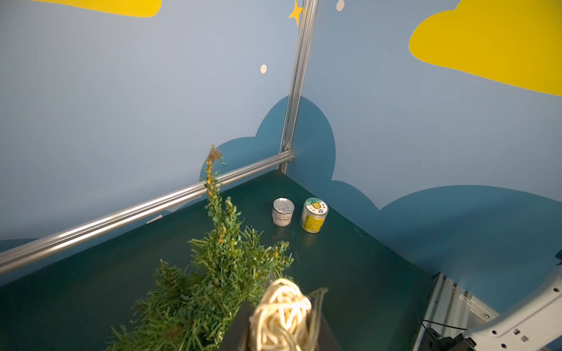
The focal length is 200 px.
Side to side, the width of the yellow can at (315, 208) is about 3 in.
The estimated depth of the silver can at (284, 206) from the camera is 26 in.
